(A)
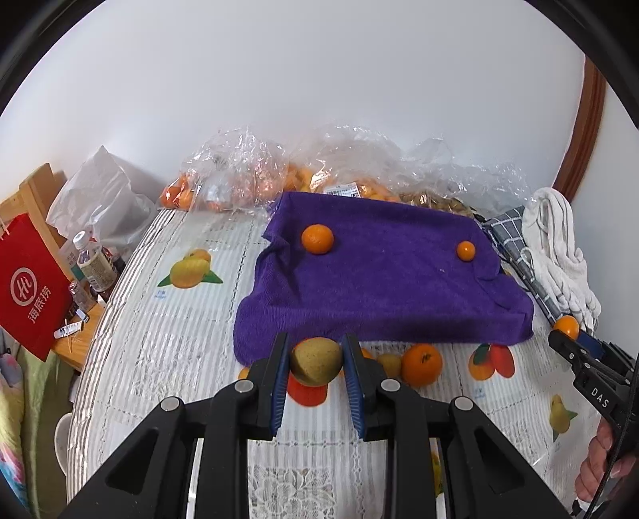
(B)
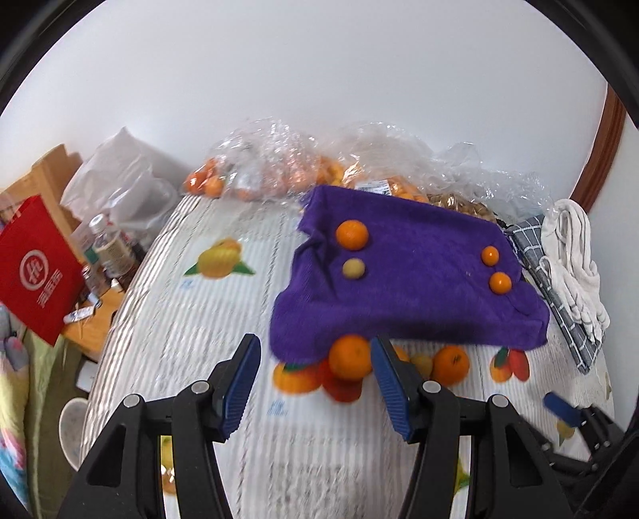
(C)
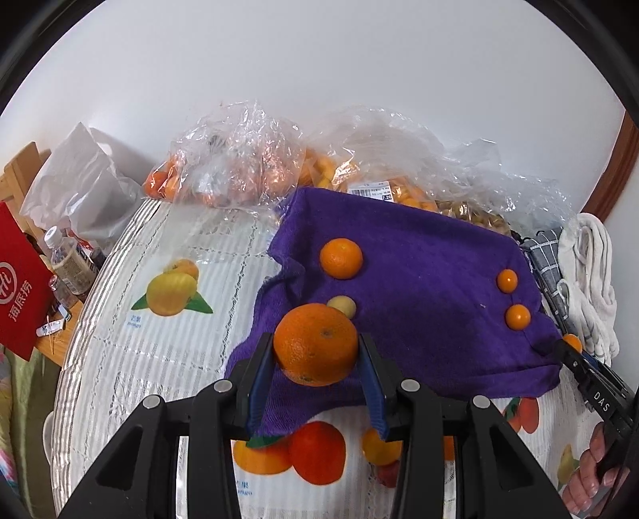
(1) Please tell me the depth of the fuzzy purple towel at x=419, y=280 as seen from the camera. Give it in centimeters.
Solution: 24.9 centimeters
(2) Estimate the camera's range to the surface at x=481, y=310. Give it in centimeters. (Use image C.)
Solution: 23.6 centimeters
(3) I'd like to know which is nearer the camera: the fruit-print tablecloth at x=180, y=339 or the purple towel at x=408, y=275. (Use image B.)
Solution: The fruit-print tablecloth
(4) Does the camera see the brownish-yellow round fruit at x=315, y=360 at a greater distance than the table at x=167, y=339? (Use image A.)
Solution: No
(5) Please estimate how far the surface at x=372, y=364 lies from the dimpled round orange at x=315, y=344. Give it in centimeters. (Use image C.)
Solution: 2.5 centimeters
